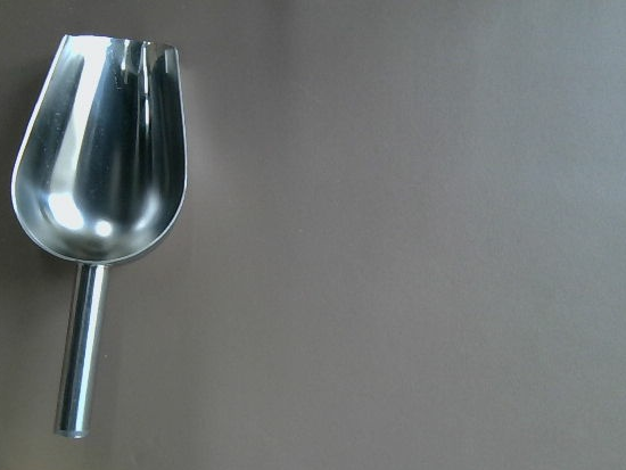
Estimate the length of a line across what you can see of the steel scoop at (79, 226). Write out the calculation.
Physical span ≈ 7.4 cm
Opposite edges: (13, 203), (147, 251)
Apparent span = √((147 - 13)² + (251 - 203)²) = 142 px
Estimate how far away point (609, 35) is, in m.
0.332
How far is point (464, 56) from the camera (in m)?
0.332
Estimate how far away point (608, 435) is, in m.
0.339
